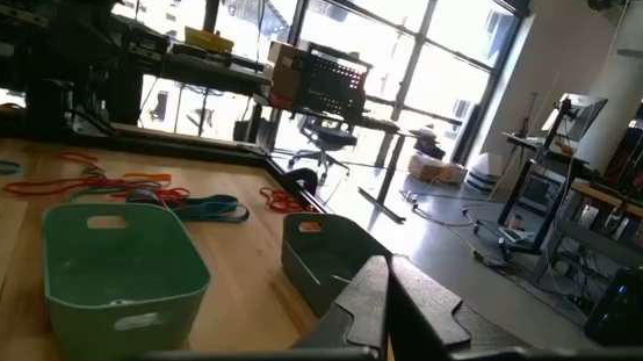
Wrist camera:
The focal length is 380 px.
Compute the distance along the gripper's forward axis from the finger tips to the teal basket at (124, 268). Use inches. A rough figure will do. 9in.
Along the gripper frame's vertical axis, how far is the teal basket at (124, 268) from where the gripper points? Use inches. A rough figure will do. Down by 5in.
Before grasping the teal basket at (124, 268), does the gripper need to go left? Yep.
